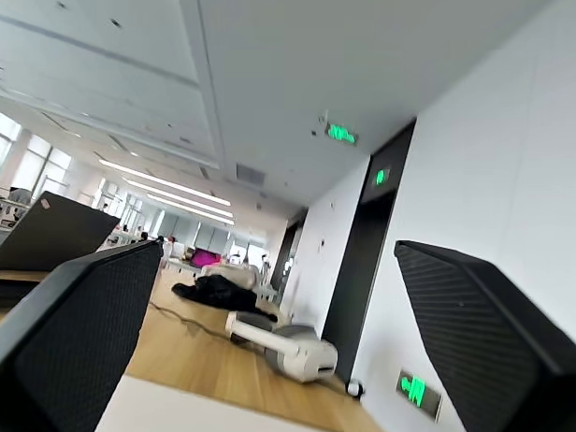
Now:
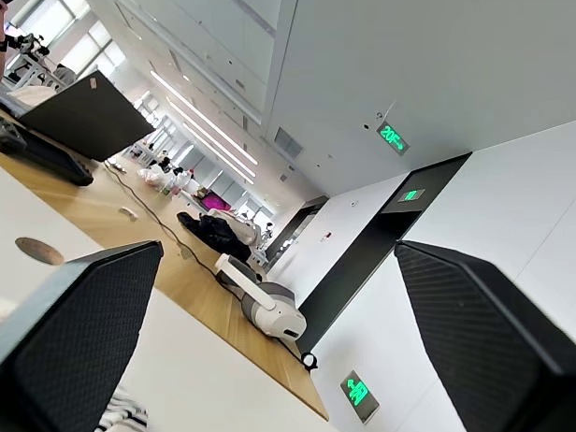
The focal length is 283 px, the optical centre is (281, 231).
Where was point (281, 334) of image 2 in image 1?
[316, 375]
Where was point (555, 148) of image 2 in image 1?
[489, 87]
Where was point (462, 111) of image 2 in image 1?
[393, 88]
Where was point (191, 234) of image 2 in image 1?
[191, 303]
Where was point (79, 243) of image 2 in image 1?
hidden
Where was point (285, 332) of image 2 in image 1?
[319, 371]
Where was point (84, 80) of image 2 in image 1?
[36, 205]
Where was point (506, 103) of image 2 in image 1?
[427, 66]
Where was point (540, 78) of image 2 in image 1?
[448, 33]
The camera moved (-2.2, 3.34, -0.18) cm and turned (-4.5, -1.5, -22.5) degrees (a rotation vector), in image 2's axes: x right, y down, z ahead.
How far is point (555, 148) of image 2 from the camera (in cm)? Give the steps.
Match in image 1: (489, 87)
Lens distortion: small
With the camera's turn undone = (489, 87) rotated by (4.5, 1.5, 22.5) degrees = (554, 154)
Disparity in y = 154 - 148 = 6 px, too small to triangulate
Estimated depth: about 143.2 cm
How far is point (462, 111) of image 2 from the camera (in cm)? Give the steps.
Match in image 1: (393, 88)
Lens distortion: small
With the camera's turn undone = (393, 88) rotated by (4.5, 1.5, 22.5) degrees = (459, 116)
Disparity in y = 116 - 111 = 5 px, too small to triangulate
Estimated depth: about 185.5 cm
